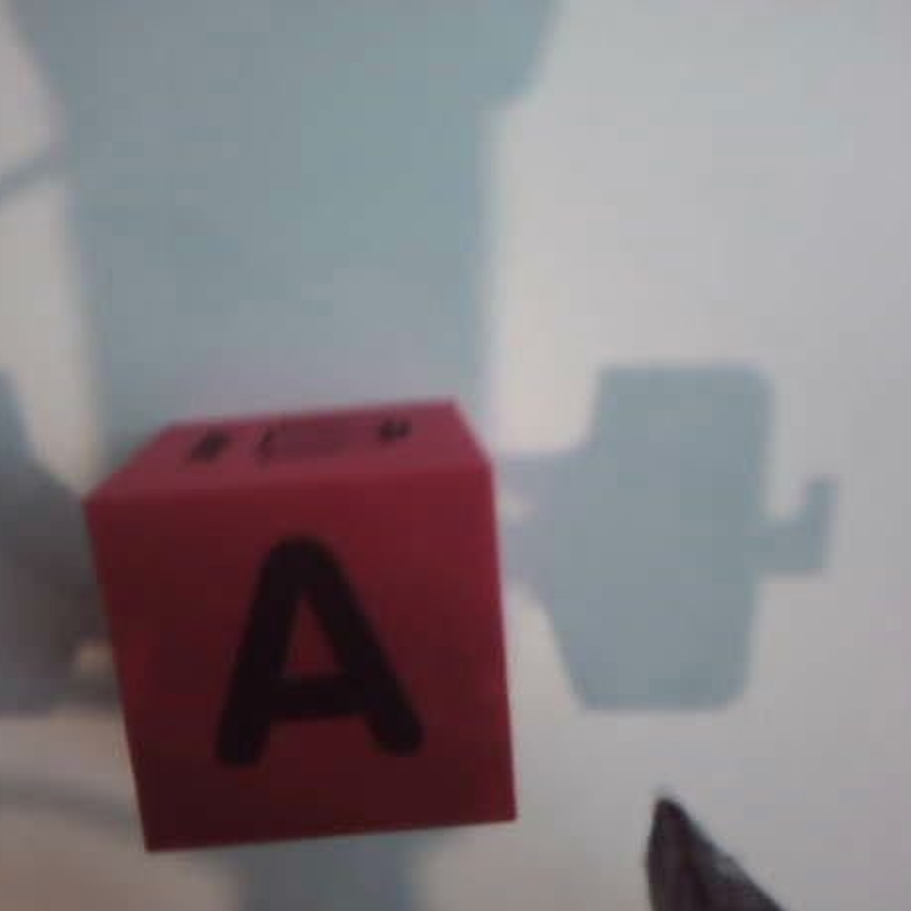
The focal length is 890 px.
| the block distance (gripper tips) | 2.9 cm |
